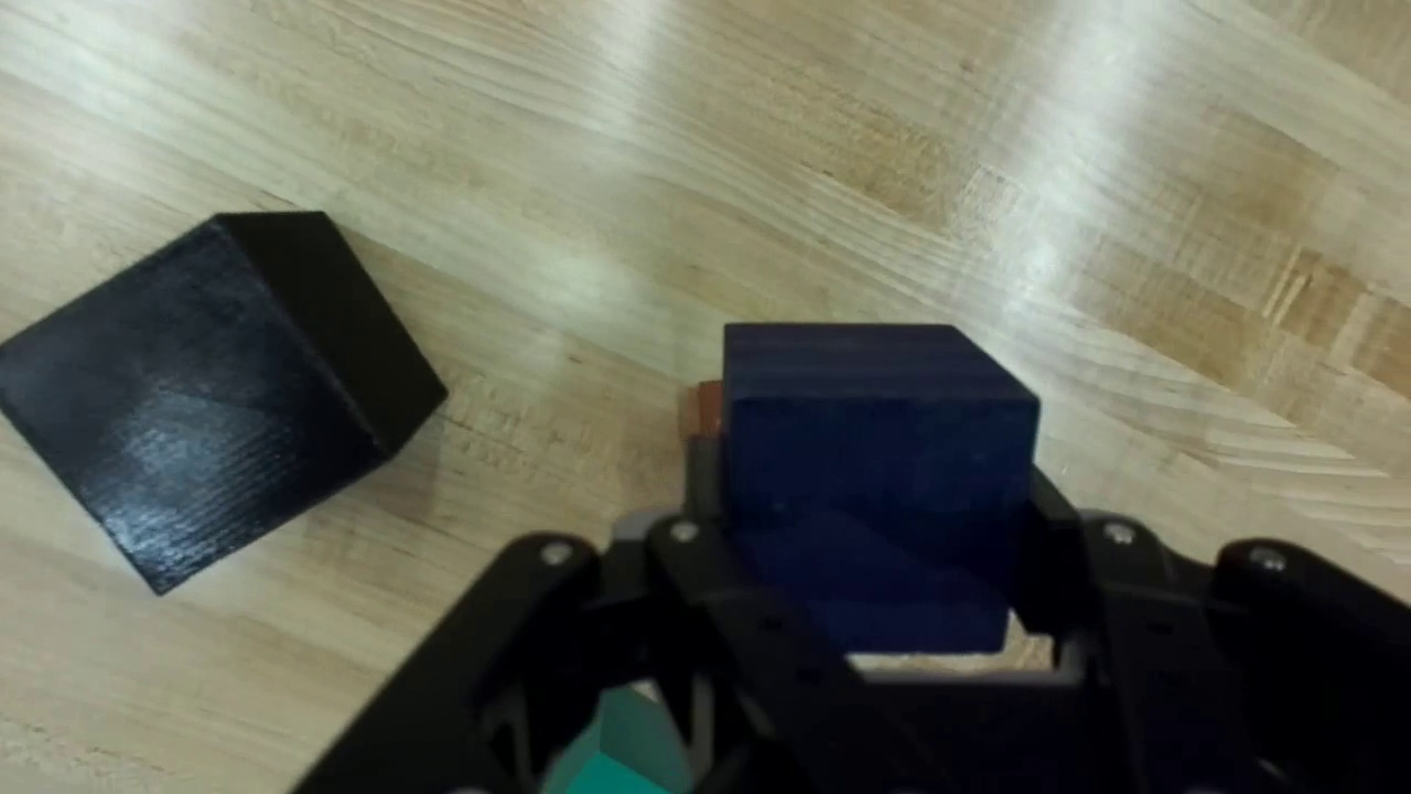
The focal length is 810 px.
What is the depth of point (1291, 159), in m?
0.265
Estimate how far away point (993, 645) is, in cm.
14.1
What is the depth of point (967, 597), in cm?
13.9
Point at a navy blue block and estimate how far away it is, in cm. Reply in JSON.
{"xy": [875, 452], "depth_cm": 13.2}
